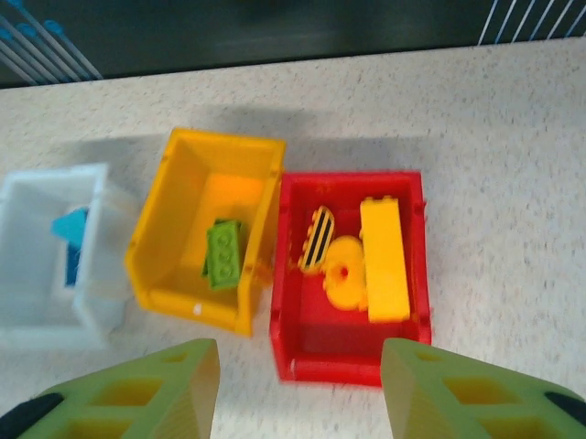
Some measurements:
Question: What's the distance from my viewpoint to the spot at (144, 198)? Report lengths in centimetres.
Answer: Estimated at 42.9 centimetres.

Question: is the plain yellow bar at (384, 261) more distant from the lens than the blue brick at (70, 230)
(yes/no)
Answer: No.

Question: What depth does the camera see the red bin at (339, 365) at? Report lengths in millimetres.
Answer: That's 294 millimetres.

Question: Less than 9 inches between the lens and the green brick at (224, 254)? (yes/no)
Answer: No.

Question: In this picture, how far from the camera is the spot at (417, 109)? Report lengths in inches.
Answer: Approximately 16.0 inches.

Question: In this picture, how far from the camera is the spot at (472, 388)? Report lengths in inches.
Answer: It's roughly 2.8 inches from the lens.

